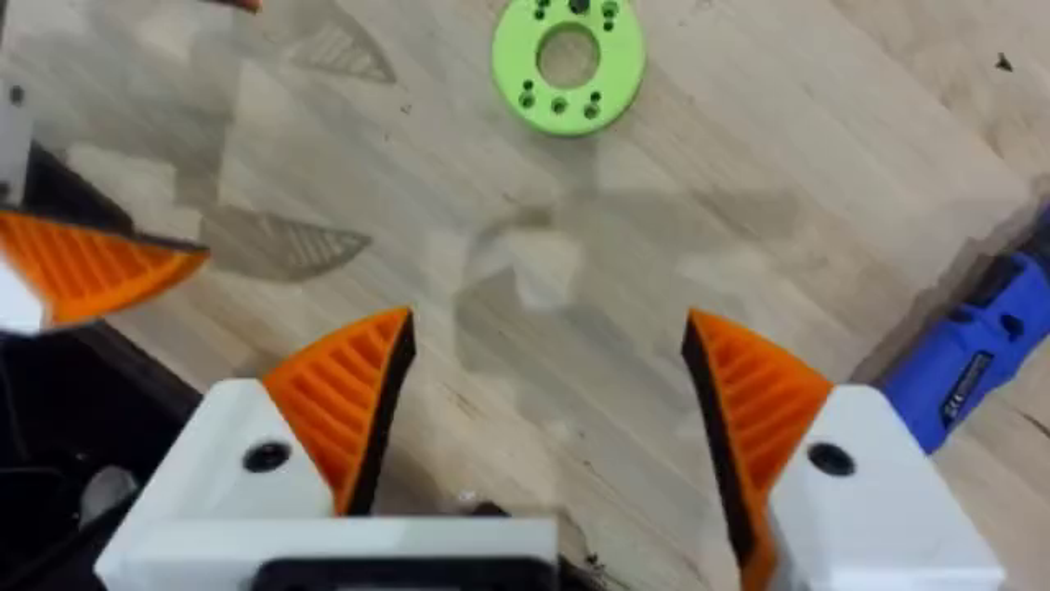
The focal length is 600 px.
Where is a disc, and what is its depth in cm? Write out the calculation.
Position in the image: (568, 61)
Opposite edges: (493, 68), (643, 68)
Span in the image = 643 - 493 = 150 px
Physical span ≈ 8.9 cm
Depth = focal length * physical span / span in the image = 600 * 8.9 / 150 = 35.6 cm
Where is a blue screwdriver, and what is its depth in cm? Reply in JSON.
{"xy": [985, 355], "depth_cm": 35.5}
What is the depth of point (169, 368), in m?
0.42
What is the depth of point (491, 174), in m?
0.38
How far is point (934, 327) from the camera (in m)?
0.38
